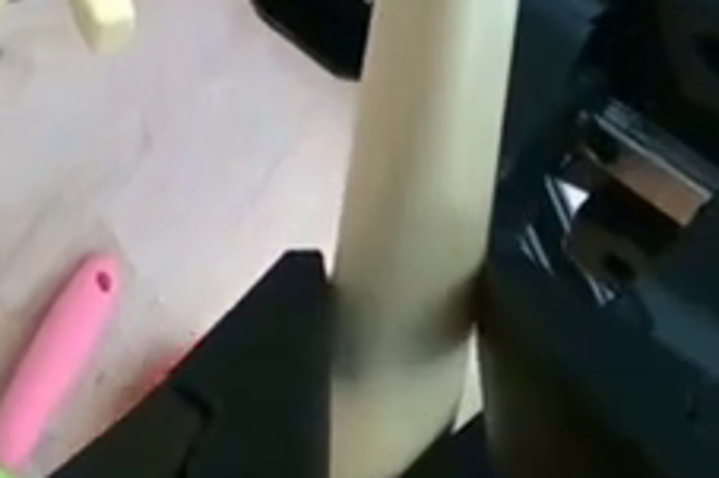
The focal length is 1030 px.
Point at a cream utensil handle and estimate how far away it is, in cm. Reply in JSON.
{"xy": [445, 11], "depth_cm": 8.9}
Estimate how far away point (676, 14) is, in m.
0.138
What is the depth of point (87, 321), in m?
0.293
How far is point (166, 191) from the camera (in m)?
0.341
